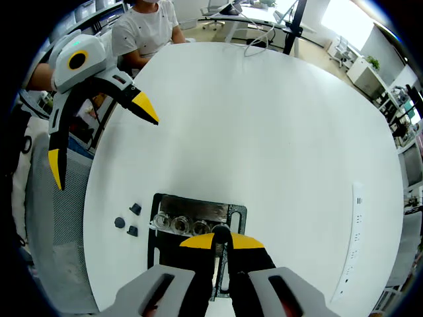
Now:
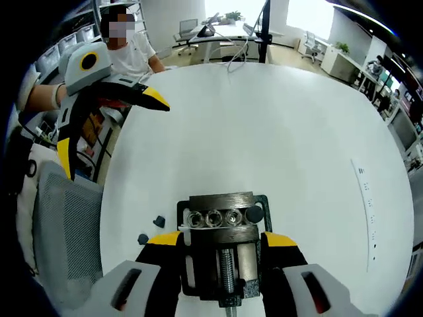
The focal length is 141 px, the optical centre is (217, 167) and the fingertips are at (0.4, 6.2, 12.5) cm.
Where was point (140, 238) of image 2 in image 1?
[116, 220]
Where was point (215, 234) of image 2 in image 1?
[179, 238]
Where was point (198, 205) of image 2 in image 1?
[169, 207]
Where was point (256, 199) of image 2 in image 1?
[235, 209]
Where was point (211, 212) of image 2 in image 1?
[178, 219]
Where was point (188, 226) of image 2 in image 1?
[155, 226]
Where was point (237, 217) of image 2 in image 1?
[204, 228]
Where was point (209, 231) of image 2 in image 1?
[173, 235]
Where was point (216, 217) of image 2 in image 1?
[183, 224]
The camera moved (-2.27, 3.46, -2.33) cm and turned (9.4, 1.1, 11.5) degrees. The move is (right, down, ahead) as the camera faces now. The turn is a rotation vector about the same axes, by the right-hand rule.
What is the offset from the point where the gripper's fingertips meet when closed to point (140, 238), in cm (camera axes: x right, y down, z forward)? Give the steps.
In image 1: (116, 220)
Lens distortion: too large to triangulate
Estimated depth ≈ 17.5 cm
Right of the camera ≈ -12.1 cm
Down from the camera ≈ 11.1 cm
Offset = (right, down, depth) - fingertips = (-12.1, 11.1, 17.5) - (0.4, 6.2, 12.5) = (-12.5, 4.9, 5.0) cm
Between the fingers? no
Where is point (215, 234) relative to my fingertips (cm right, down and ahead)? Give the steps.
In image 1: (179, 238)
Lens distortion: too large to triangulate
Estimated depth ≈ 14.8 cm
Right of the camera ≈ -0.3 cm
Down from the camera ≈ 7.7 cm
Offset = (right, down, depth) - fingertips = (-0.3, 7.7, 14.8) - (0.4, 6.2, 12.5) = (-0.7, 1.5, 2.3) cm
Between the fingers? no
